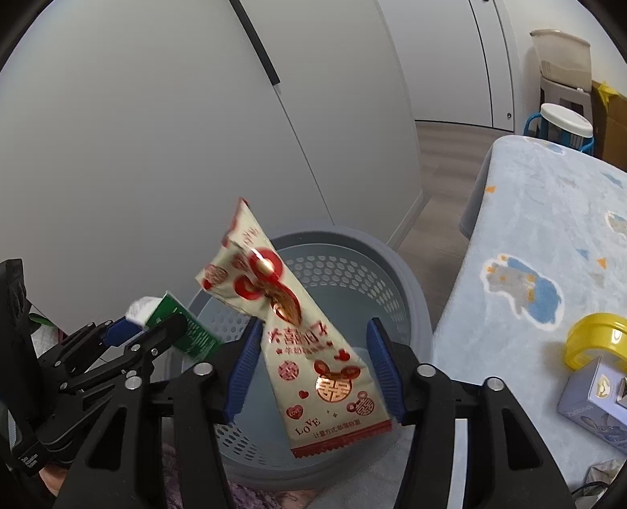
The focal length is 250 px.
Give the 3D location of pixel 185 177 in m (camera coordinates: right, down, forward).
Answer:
(-0.180, -0.109, 0.302)

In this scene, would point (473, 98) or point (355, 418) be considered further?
point (473, 98)

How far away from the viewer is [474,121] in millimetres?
1217

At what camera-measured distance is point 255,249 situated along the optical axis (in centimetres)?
10.1

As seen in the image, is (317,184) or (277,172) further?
(317,184)

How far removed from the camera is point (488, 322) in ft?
0.49

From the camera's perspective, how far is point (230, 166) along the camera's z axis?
347 millimetres

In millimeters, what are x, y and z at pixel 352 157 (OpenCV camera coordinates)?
(92, -228, 541)

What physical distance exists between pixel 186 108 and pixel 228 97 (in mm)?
70

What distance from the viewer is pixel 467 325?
15.6 centimetres

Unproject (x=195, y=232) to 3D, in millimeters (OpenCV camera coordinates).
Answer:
(-176, -34, 337)

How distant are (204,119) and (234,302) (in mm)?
305

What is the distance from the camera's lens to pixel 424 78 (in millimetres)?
1220

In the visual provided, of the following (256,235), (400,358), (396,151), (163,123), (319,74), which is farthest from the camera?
(396,151)

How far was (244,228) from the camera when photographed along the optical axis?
102 mm

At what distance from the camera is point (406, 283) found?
0.582ft

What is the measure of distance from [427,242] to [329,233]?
0.65 meters

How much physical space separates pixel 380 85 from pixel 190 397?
0.73m

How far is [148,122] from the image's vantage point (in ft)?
0.77

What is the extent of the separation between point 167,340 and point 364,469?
6.07 inches

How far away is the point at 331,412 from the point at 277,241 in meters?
0.23

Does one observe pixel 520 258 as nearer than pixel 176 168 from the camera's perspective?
Yes

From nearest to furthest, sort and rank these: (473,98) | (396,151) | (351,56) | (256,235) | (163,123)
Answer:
(256,235)
(163,123)
(351,56)
(396,151)
(473,98)
